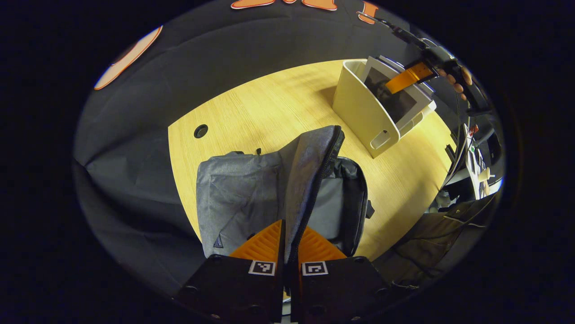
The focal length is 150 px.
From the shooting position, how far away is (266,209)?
283mm

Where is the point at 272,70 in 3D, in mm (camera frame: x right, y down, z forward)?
(-56, -404, 429)

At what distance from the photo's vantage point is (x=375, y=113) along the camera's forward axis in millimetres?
242

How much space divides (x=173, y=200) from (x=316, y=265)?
2.007ft

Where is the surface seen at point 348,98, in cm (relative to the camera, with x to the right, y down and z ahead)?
(15.2, -18.4, 29.3)

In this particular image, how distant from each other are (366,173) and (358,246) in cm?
21.6

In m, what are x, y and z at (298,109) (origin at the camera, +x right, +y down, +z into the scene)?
(0.035, -0.184, 0.391)

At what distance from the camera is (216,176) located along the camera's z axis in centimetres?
30.4

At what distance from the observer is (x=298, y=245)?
0.094 m

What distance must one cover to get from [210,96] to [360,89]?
47.3 centimetres

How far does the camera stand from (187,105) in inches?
14.69

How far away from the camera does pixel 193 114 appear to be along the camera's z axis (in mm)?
404

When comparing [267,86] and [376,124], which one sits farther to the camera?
[267,86]

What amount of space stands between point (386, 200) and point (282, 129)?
1.157 feet

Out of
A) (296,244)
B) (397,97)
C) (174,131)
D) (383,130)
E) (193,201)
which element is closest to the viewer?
(296,244)

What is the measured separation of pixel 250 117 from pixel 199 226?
361 millimetres

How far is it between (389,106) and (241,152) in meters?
0.372

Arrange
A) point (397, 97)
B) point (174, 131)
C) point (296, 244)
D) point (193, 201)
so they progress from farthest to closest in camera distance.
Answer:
point (174, 131), point (193, 201), point (397, 97), point (296, 244)

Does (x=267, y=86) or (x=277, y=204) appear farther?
(x=267, y=86)

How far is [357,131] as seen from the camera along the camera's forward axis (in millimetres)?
339

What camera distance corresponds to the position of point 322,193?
28.7 centimetres

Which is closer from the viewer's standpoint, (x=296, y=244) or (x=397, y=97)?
(x=296, y=244)

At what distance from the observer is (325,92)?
1.357ft
